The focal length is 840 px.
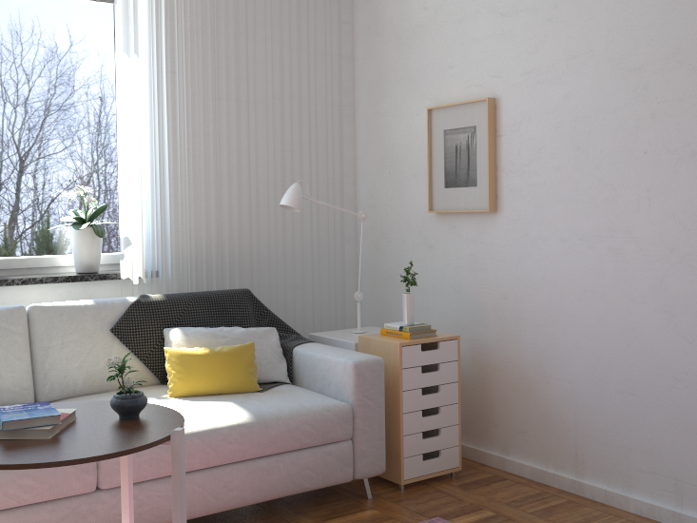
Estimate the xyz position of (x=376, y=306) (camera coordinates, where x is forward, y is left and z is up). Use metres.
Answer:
(4.70, -0.15, -0.25)

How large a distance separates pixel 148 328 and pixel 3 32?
1.56 metres

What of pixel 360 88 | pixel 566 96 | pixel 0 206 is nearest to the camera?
pixel 566 96

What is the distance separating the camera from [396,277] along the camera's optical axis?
453 centimetres

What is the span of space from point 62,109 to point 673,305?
2913mm

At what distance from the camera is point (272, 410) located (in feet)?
10.8

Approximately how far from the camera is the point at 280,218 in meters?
4.43

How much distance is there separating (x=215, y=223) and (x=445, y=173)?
3.83 feet

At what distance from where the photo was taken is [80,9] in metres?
4.12

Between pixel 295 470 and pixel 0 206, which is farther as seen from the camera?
pixel 0 206

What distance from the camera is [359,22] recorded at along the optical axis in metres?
4.70

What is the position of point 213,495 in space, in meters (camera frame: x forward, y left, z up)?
(3.08, 0.49, -0.85)

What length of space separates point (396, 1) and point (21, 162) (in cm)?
206

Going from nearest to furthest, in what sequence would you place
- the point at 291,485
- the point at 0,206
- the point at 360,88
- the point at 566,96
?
the point at 291,485, the point at 566,96, the point at 0,206, the point at 360,88

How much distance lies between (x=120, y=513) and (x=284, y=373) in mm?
1044

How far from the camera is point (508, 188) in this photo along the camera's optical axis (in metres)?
3.83

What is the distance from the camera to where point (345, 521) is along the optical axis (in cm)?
331

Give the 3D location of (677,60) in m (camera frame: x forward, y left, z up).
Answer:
(3.10, -1.22, 0.74)

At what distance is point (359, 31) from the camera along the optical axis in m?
4.70

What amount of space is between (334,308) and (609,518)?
188cm

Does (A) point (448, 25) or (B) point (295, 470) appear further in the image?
(A) point (448, 25)

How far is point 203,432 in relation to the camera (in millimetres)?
3063

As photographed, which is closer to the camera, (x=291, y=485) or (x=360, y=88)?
(x=291, y=485)
